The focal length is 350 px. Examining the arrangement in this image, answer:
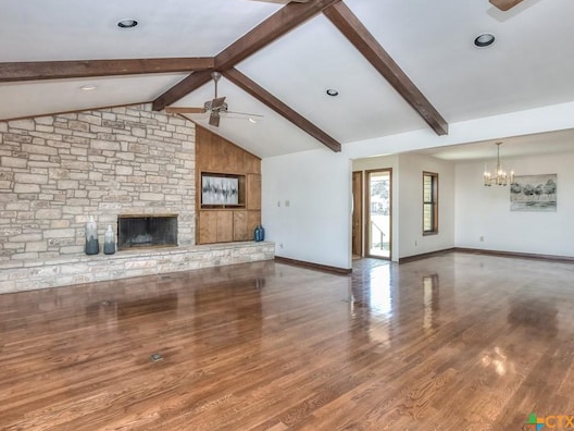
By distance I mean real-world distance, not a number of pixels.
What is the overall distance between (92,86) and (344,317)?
15.1 ft

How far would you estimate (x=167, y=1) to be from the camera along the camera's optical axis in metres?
2.96

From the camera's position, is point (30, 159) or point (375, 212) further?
point (375, 212)

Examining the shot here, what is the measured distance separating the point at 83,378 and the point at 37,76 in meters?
3.11

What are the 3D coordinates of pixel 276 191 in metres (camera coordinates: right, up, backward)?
(-0.26, 0.58, -8.26)

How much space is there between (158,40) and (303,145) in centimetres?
395

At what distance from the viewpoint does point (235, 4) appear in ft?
10.9

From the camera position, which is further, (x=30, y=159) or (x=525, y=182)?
(x=525, y=182)

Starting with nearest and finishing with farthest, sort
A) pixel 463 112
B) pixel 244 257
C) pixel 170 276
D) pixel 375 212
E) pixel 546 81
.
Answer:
1. pixel 546 81
2. pixel 463 112
3. pixel 170 276
4. pixel 244 257
5. pixel 375 212

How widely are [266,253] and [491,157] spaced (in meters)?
6.08

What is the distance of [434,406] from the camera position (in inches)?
92.9

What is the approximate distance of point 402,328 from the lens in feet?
12.4

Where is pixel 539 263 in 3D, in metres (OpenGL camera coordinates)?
(5.50, -1.05, -7.88)

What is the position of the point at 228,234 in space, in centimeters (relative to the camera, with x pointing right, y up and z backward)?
(-137, -44, -806)

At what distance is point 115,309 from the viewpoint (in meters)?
4.27

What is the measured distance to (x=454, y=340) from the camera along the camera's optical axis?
348 centimetres

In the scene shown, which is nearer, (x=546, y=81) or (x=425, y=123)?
(x=546, y=81)

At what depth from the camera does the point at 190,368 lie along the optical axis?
9.19ft

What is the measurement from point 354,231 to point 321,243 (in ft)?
6.94

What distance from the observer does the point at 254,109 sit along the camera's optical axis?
6.12 meters

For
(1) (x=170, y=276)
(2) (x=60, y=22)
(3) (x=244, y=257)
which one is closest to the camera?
(2) (x=60, y=22)

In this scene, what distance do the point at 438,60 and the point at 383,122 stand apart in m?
1.69

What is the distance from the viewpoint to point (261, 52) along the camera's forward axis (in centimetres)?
437
